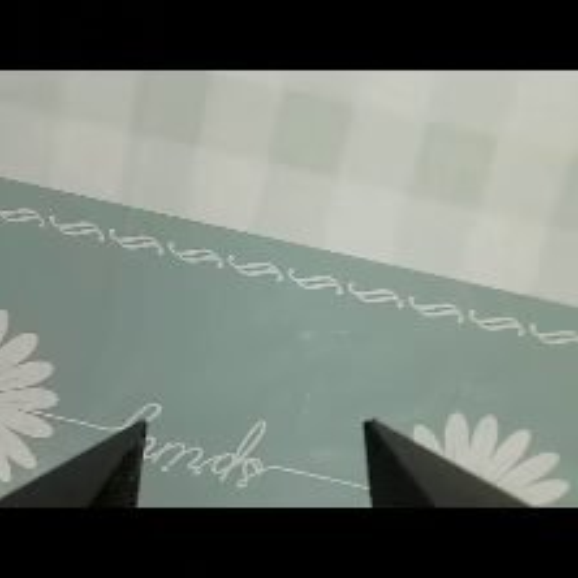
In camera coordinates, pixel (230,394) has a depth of 35.8 cm.
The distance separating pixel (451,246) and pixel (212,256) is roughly 13.7 cm.
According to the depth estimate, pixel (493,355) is 35.5 cm from the camera.
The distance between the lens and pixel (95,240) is 34.6 cm.
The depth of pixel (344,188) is 34.3 cm.
